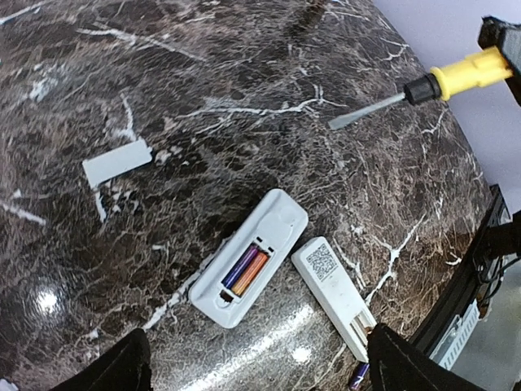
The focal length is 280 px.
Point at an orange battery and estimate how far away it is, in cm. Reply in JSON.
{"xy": [250, 273], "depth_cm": 22.8}
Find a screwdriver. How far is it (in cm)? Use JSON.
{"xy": [470, 75], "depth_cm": 10.9}
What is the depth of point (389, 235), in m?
0.32
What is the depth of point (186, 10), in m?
0.31
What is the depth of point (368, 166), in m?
0.34
